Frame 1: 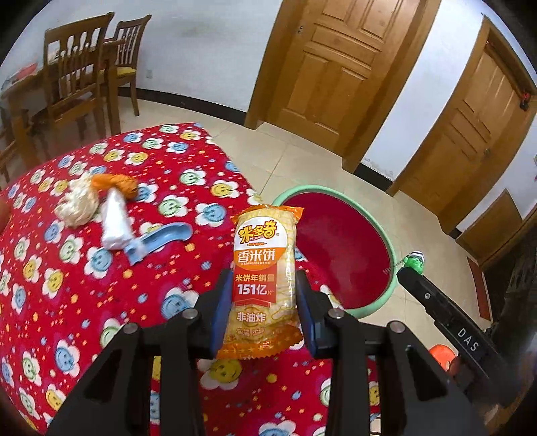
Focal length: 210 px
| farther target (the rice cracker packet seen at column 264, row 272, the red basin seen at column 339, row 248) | red basin |
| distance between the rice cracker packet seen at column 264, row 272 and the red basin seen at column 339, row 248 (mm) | 378 |
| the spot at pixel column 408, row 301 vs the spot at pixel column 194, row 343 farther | spot at pixel column 408, row 301 |
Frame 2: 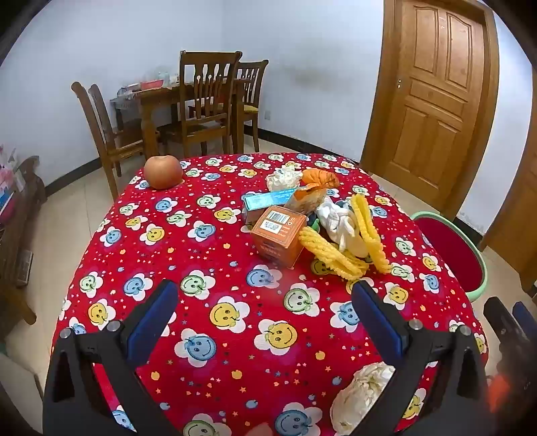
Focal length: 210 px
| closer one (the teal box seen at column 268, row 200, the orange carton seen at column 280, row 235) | orange carton |
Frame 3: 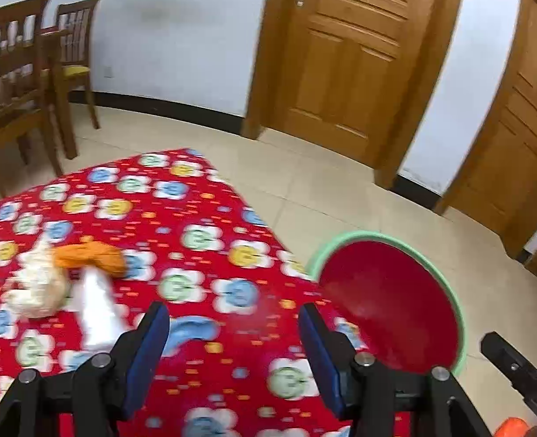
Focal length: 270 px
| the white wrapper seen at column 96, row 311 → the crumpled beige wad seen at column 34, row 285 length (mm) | 54 |
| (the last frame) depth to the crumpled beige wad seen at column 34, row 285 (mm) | 137 |
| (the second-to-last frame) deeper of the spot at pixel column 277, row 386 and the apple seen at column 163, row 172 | apple seen at column 163, row 172 |
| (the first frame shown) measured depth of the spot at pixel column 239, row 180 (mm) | 291 |
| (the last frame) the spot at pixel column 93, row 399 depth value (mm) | 47 |
